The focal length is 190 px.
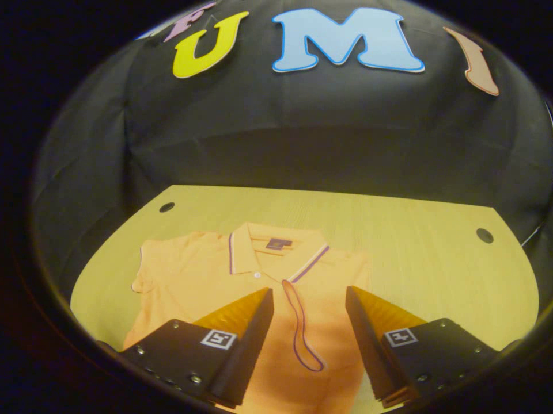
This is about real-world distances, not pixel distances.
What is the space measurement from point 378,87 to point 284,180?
35.4 cm

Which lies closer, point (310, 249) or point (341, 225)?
point (310, 249)

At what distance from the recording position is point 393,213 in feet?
1.098

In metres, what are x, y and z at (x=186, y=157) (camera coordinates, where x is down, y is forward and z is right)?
(-0.194, 0.571, -0.325)

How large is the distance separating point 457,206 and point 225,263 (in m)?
0.560

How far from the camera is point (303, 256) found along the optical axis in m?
0.270

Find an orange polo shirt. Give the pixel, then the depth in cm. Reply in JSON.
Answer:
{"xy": [199, 282], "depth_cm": 25.5}

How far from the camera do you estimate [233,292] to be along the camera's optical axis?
23.5cm

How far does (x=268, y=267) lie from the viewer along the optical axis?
26.4 centimetres

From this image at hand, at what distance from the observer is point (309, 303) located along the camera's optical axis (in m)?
0.199

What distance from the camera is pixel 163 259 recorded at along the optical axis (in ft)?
1.027

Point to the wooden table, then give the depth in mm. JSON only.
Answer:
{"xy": [429, 270], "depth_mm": 196}

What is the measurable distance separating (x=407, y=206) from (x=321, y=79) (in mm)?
389

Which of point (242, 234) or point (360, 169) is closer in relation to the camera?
point (242, 234)

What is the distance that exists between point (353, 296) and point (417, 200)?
38.9 cm

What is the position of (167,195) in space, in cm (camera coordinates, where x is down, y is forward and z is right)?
(-5.2, 59.4, -41.2)

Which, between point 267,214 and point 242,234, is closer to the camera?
point 242,234

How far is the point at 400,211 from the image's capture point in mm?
335

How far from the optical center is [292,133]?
0.400 metres
